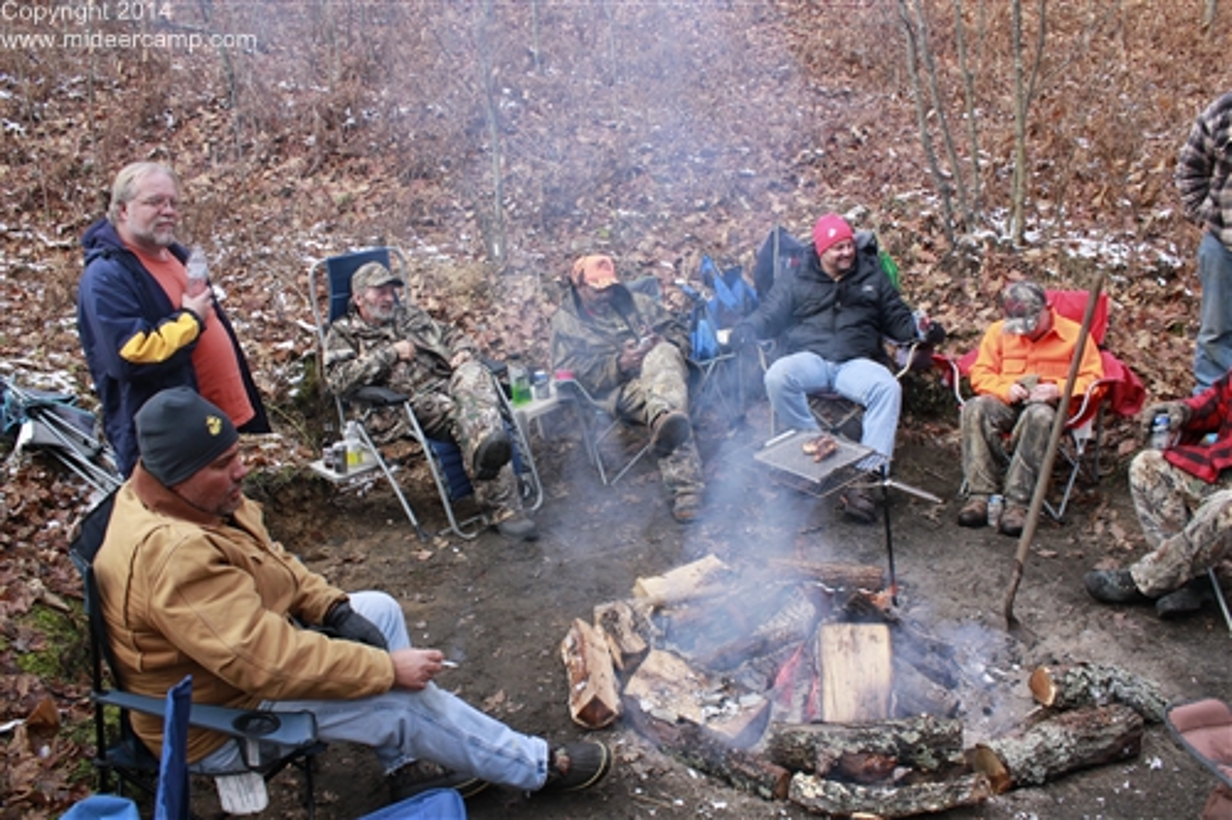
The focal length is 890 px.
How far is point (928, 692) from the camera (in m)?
3.295
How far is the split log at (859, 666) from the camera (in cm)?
325.4
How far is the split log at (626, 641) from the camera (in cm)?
372.4
